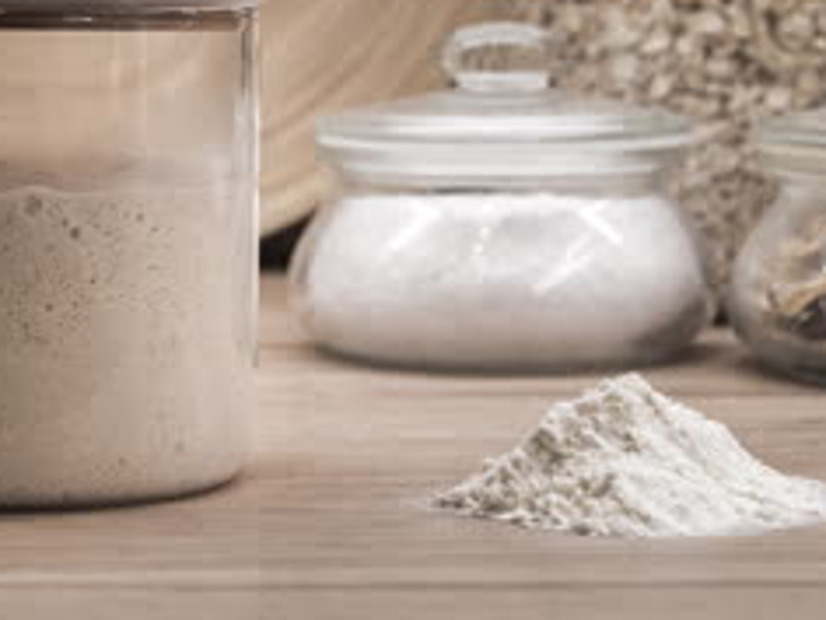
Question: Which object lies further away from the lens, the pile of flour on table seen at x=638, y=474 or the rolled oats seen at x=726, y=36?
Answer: rolled oats

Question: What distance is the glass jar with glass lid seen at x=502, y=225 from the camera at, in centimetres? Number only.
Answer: 112.3

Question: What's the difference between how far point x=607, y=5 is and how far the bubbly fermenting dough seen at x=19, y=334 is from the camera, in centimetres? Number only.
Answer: 31.7

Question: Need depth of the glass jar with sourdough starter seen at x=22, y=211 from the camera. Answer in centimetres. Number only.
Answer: 89.9

